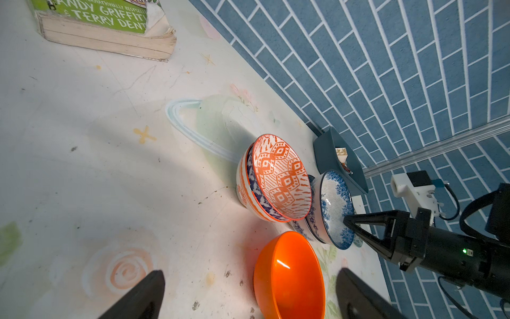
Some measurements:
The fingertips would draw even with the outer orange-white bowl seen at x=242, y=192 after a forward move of 0.129 meters.
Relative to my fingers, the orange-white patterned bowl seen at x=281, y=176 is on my right.
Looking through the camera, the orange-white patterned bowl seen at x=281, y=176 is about 0.298 meters away.
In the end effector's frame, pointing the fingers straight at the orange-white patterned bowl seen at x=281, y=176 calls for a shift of 0.053 meters to the right and 0.056 meters down.
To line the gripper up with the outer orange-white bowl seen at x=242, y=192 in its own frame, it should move 0.009 meters to the left and 0.038 meters down.
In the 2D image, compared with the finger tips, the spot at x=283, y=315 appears lower.
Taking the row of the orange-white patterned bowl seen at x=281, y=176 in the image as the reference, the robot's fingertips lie below it.
